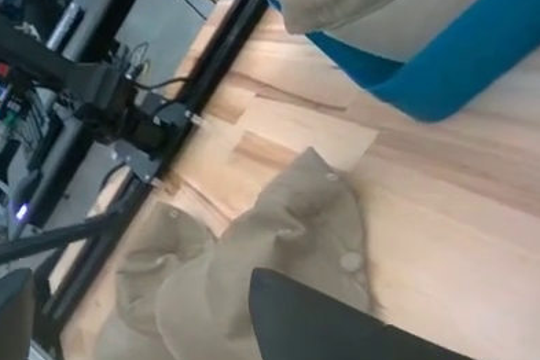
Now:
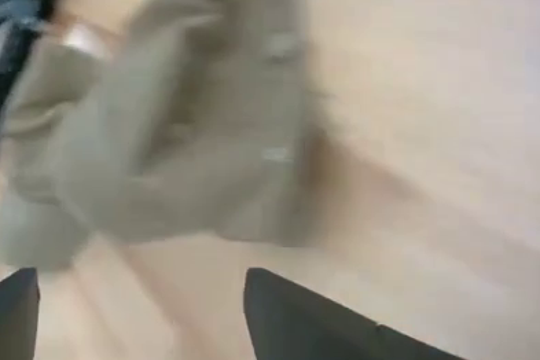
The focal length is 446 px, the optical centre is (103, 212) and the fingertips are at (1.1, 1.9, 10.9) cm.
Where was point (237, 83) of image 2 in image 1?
[314, 281]
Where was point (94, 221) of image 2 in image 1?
out of view
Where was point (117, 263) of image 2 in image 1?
out of view
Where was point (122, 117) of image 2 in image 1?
[222, 292]
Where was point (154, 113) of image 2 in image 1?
[248, 295]
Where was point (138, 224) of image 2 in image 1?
out of view
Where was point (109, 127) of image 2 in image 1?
[210, 295]
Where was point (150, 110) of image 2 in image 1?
[246, 292]
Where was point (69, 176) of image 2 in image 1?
[170, 319]
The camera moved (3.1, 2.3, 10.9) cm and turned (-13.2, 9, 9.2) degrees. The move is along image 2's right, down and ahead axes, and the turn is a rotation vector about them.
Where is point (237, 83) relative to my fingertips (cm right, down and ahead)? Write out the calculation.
Match in image 1: (314, 281)
Lens distortion: small
Without the rotation = (314, 281) rotated by (13.2, -9, -9.2) degrees = (233, 150)
Parallax in y = 150 − 83 = 67 px
Pixels from centre = 150 − 212 = -62 px
Depth = (focal length × move down − pixels from centre × move ahead) / parallax = (446 × 2.3 − (-62) × 10.9) / 67 = (1025.8 − (-675.8)) / 67 = 1701.6 / 67 = 25.4 cm
Right of the camera = (x − centre x) × depth / focal length = (237 − 103) × 25.4 / 446 = 7.6 cm
Down from the camera = (y − centre y) × depth / focal length = (83 − 212) × 25.4 / 446 = -7.3 cm
From the fingertips = (right, down, depth) − fingertips = (7.6, -7.3, 25.4) − (1.1, 1.9, 10.9) = (6.5, -9.2, 14.5) cm
Between the fingers? no
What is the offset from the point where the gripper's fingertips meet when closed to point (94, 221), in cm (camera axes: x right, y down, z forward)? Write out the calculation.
Match in image 1: out of view, so can't triangulate
Depth by eye ≈ 33.5 cm
Right of the camera = (x − centre x) × depth / focal length = (94 − 103) × 33.5 / 446 = -0.7 cm
Down from the camera = (y − centre y) × depth / focal length = (221 − 212) × 33.5 / 446 = 0.7 cm
From the fingertips = (right, down, depth) − fingertips = (-0.7, 0.7, 33.5) − (1.1, 1.9, 10.9) = (-1.8, -1.2, 22.6) cm
Between the fingers? no
